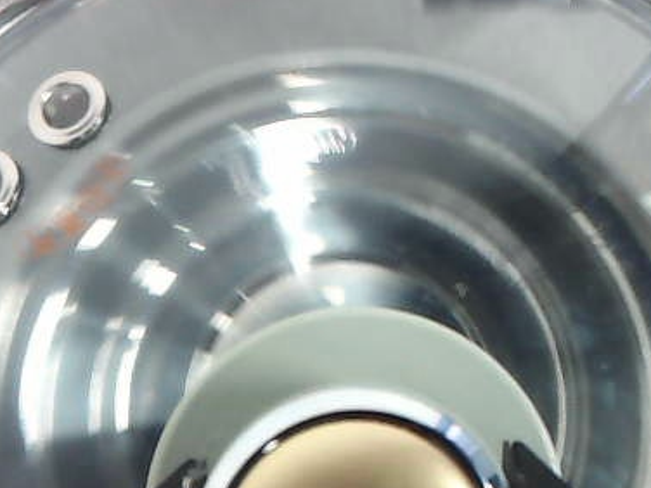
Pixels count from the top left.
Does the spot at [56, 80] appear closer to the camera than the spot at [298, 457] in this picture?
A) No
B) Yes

A

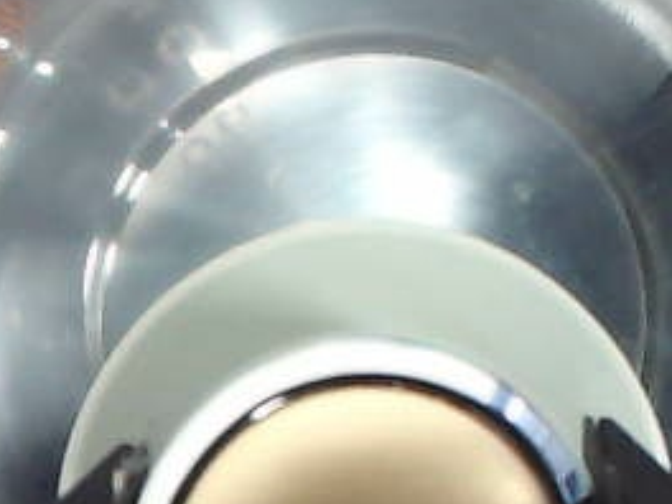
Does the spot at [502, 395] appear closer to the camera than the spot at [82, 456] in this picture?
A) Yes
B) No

A

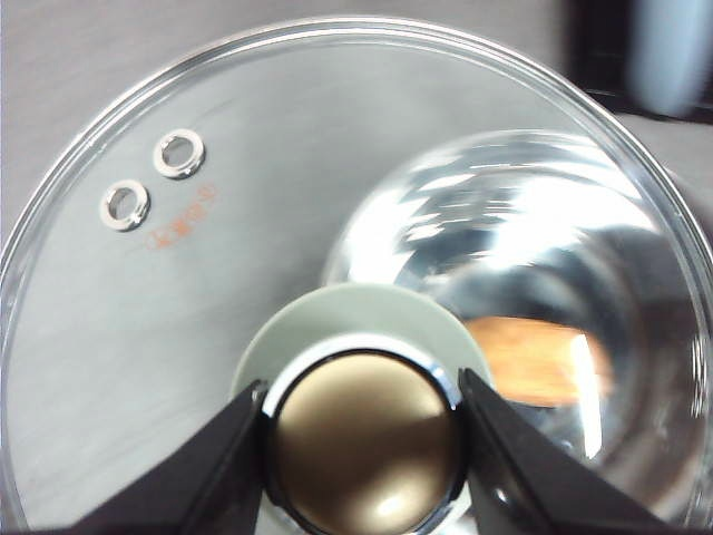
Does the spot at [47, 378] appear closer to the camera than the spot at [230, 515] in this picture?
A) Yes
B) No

B

